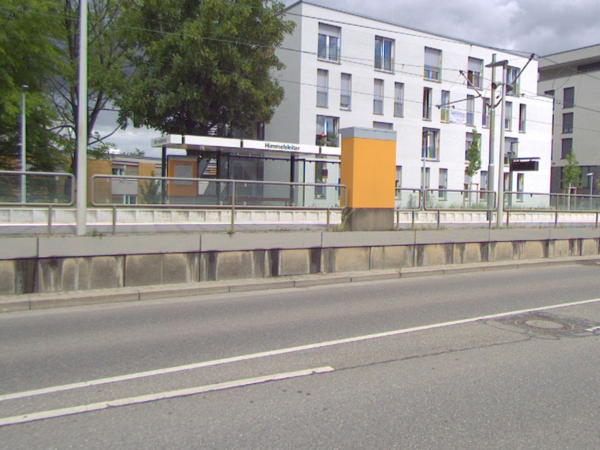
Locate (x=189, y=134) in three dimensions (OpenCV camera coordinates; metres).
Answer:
(-3.99, -3.16, 19.32)

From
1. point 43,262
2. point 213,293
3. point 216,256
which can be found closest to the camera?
point 43,262

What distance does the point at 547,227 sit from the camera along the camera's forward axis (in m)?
13.9

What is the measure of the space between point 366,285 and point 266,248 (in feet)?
6.18

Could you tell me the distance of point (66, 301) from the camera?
24.4 feet

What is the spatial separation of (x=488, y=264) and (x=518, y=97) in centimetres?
3995

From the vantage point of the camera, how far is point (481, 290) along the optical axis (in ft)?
29.2

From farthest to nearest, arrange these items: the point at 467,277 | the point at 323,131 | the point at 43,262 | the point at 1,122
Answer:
1. the point at 323,131
2. the point at 1,122
3. the point at 467,277
4. the point at 43,262

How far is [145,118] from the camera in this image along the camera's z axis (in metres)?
22.7

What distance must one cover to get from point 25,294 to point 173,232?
2.38 meters

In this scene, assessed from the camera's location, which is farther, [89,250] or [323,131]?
[323,131]

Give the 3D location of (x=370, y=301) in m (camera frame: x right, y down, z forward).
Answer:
(1.05, 1.09, 7.93)

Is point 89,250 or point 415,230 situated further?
point 415,230

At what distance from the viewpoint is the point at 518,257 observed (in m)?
12.9

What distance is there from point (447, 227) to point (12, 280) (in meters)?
8.58

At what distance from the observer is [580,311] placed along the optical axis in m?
7.30

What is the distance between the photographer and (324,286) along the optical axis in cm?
911

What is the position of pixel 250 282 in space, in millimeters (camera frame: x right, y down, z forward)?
(-813, 910, 8853)

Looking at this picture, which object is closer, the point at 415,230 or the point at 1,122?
the point at 415,230

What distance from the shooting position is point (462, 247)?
12236mm

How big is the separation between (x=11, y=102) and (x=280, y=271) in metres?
19.1

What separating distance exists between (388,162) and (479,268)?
3.10 metres

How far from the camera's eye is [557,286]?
31.6 ft
